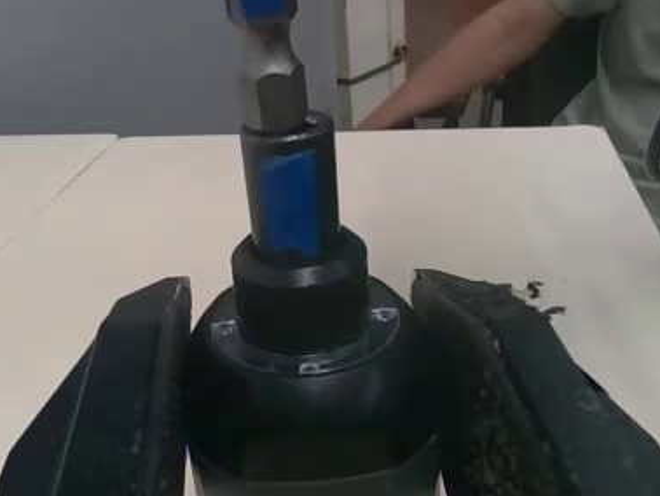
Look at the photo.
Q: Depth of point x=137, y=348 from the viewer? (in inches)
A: Roughly 2.8 in from the viewpoint.
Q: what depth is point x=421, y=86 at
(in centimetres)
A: Estimated at 93.5 cm.
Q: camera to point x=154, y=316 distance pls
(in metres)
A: That's 0.077 m.
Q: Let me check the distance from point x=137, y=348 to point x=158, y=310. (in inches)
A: Close to 0.3 in.
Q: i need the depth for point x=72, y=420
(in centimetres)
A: Approximately 6.3 cm.
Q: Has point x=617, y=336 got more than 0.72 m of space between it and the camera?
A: No.
